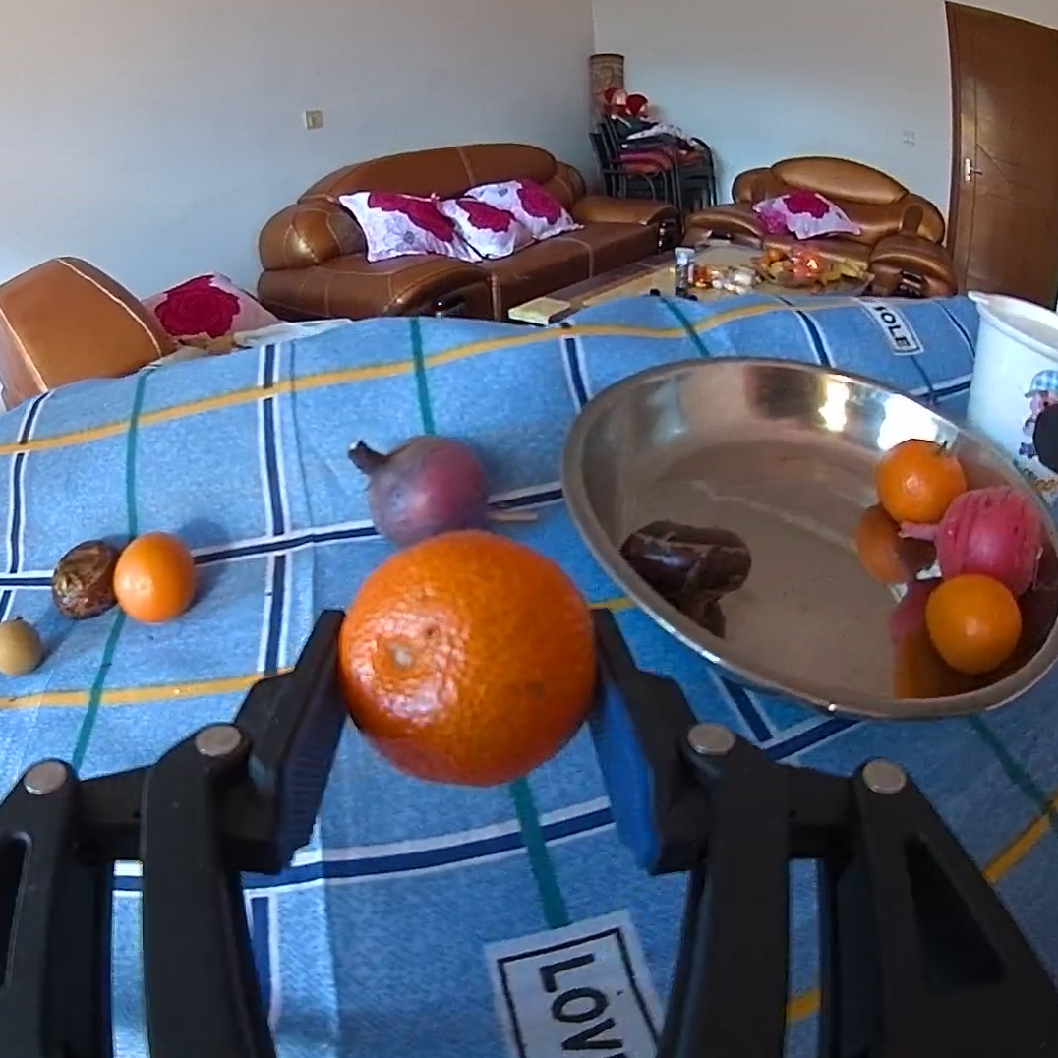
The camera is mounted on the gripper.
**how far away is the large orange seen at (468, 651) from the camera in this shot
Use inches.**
3.6in

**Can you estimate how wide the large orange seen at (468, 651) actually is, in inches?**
1.7in

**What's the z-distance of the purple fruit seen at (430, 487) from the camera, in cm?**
23.3cm

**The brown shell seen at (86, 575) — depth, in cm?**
23.1cm

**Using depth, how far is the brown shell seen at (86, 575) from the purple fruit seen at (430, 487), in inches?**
6.4in

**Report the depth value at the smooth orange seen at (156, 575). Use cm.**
22.0cm

